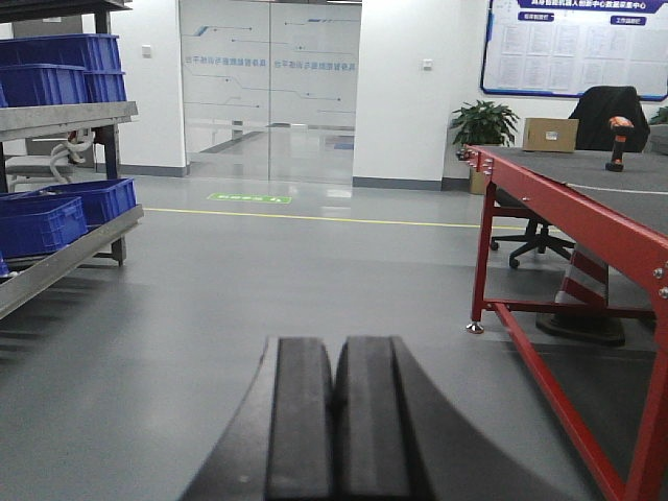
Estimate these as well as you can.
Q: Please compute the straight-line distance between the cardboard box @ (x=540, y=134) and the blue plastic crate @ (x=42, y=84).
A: 2.052 m
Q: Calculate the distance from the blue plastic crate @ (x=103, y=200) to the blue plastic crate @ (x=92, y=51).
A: 0.663 m
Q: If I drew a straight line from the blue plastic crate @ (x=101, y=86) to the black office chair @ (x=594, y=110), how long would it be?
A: 2.812 m
